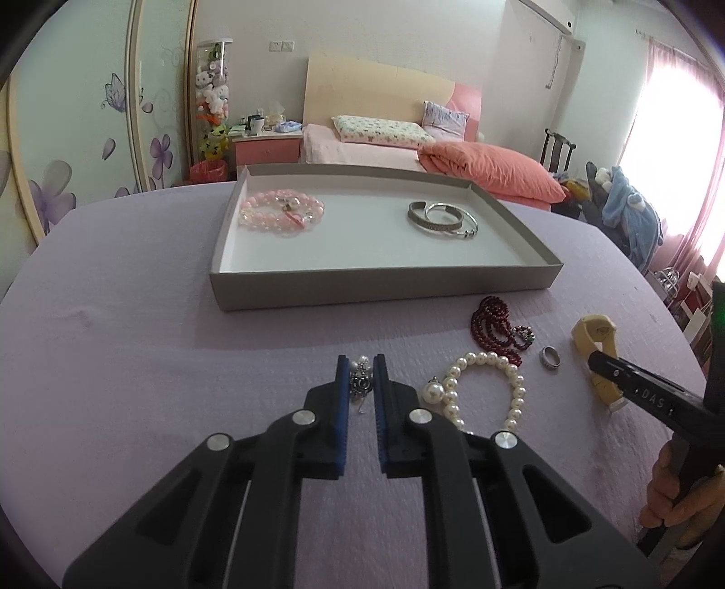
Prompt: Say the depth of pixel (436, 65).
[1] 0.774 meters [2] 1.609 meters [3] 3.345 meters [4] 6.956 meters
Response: 2

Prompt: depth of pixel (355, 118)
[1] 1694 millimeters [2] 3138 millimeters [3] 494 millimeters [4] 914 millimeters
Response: 1

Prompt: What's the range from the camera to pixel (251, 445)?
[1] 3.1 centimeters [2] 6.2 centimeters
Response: 2

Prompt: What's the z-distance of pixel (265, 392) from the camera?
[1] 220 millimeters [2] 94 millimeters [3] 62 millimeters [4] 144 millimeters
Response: 4

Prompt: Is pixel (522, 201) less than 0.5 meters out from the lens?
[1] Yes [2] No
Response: 2

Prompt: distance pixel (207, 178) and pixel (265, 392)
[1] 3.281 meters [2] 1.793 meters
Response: 2

